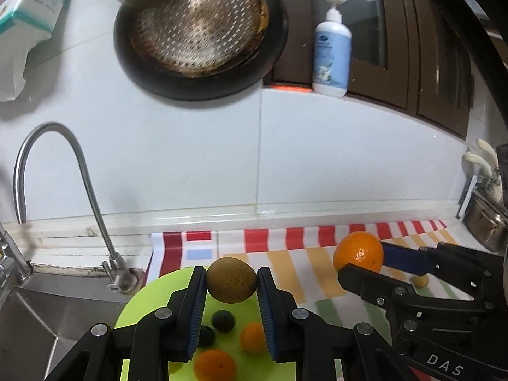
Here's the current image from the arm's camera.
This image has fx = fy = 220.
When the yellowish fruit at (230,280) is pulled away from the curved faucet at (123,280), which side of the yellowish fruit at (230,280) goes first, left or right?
right
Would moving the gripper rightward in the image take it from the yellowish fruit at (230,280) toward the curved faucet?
no
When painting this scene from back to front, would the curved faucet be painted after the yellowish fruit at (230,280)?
no
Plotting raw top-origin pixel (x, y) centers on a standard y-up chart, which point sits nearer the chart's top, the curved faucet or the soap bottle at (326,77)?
the curved faucet
